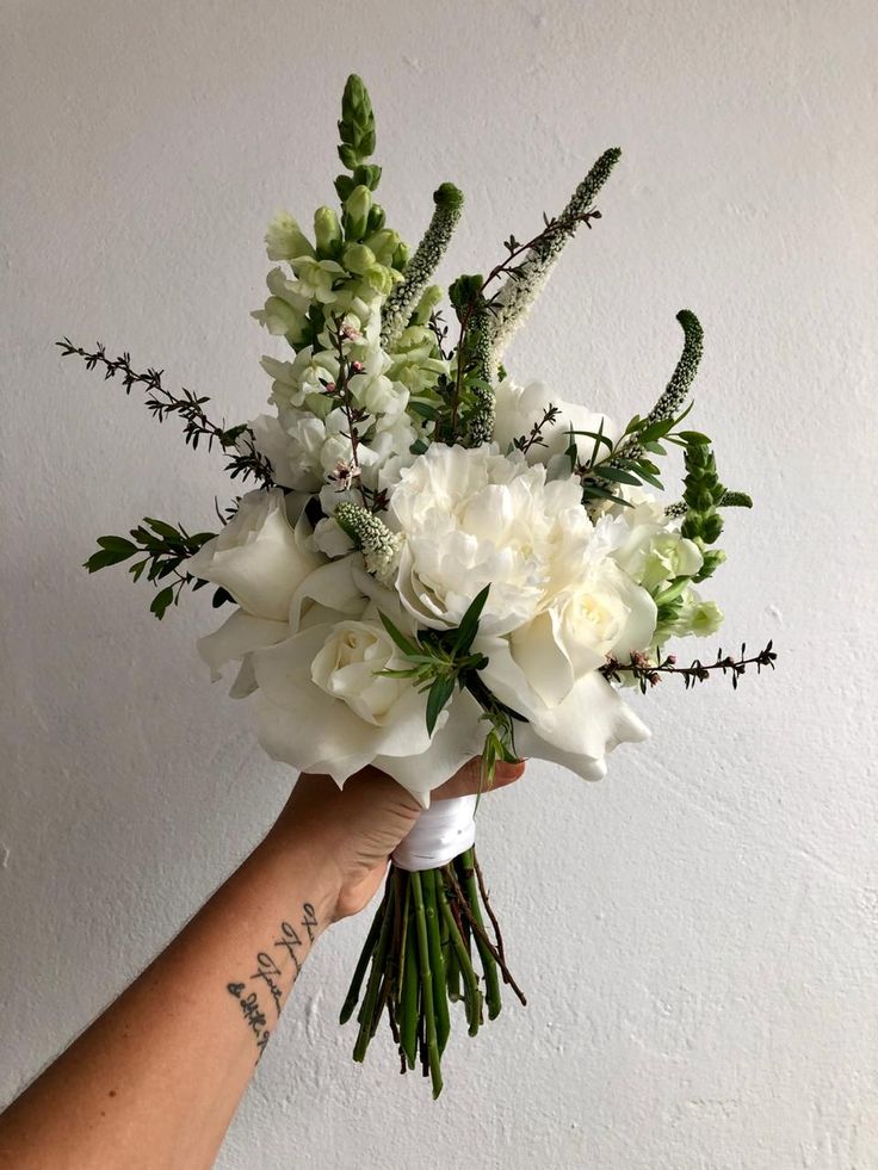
**Question:** Before I go further, how long is the bouquet of white flowers?
**Answer:** 43.3 centimeters

**Question:** Tell me which of the white ribbon wrap and the white rose at column 357, row 710 is more distant from the lens.
**Answer:** the white ribbon wrap

**Question:** What length does the white rose at column 357, row 710 have?
**Answer:** 9.9 centimeters

